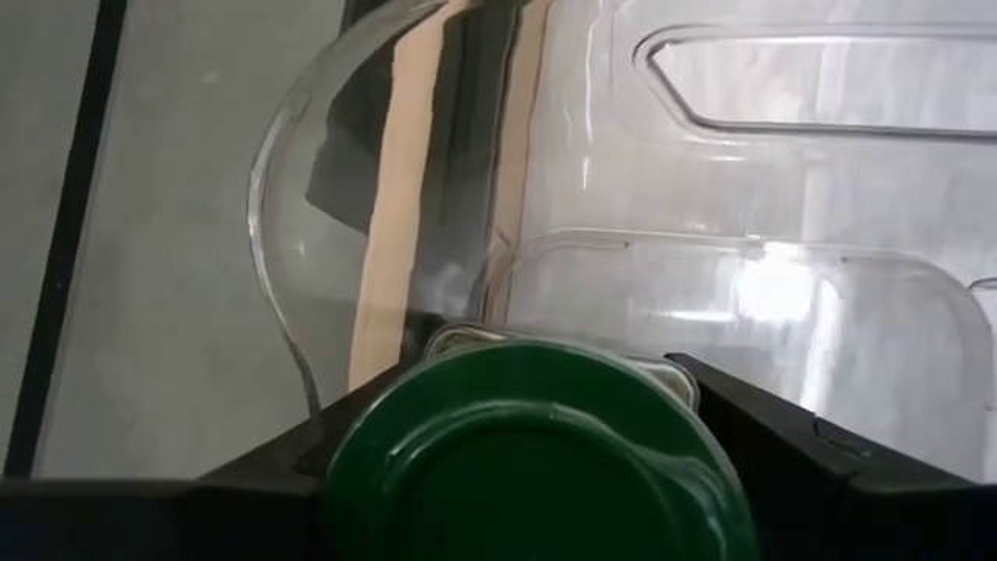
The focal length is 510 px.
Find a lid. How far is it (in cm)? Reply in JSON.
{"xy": [527, 454], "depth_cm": 5.8}
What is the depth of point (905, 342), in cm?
14.8
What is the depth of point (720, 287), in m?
0.157
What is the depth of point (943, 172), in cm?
15.1
